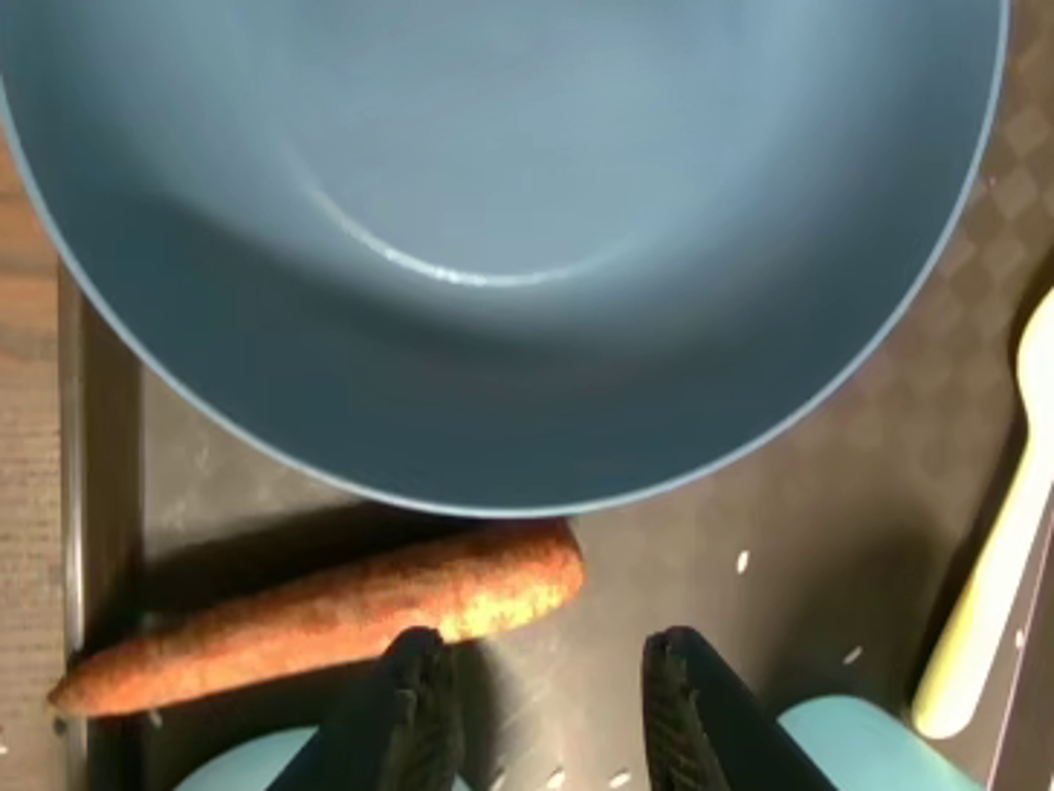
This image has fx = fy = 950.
> Along whichever side is longest, how long is the carrot?
129 millimeters
> What's the z-distance of the carrot from the camera?
231 millimeters
> width of the carrot?
21 millimeters
